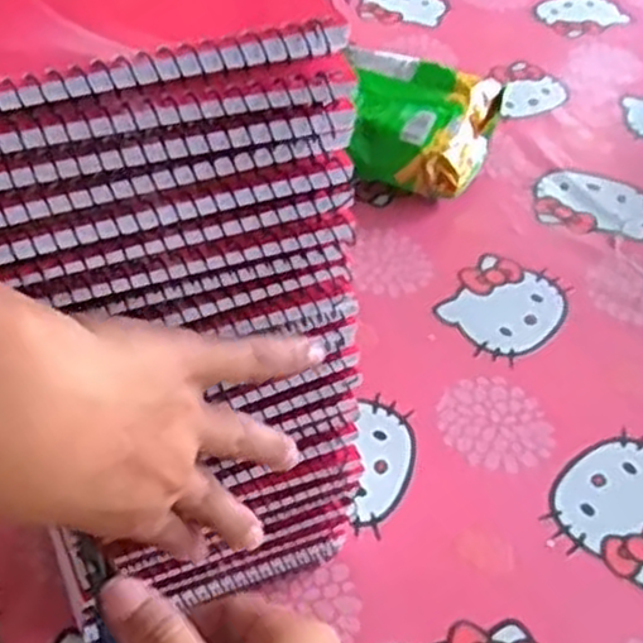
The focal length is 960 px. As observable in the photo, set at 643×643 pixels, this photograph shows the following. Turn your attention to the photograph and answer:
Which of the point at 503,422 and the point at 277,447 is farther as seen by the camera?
the point at 503,422

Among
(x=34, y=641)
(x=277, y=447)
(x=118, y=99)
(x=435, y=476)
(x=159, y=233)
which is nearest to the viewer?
(x=118, y=99)

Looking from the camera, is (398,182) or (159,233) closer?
(159,233)

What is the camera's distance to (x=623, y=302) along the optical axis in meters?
0.626

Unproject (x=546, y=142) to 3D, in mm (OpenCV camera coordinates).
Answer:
(172, -138, 757)

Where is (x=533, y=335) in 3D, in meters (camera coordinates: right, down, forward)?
(0.130, 0.009, 0.602)

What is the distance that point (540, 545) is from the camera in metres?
0.494

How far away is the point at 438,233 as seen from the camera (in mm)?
673

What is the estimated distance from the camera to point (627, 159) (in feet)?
2.442

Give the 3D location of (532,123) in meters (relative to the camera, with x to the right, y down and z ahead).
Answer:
(0.166, -0.157, 0.776)

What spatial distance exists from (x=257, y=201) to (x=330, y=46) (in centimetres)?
5.3

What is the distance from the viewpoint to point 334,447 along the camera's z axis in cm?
42.5

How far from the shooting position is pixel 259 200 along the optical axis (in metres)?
0.308

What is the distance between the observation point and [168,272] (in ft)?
1.024

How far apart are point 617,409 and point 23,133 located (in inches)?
15.76

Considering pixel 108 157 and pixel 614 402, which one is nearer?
pixel 108 157

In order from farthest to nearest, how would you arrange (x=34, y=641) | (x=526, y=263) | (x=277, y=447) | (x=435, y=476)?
(x=526, y=263) > (x=435, y=476) > (x=34, y=641) > (x=277, y=447)

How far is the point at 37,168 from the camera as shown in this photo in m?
0.272

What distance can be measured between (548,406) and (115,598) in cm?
30.7

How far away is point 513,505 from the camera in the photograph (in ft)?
1.676

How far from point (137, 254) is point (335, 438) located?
0.509ft

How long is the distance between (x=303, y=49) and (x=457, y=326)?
34.7 cm

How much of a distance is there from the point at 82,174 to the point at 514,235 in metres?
0.442
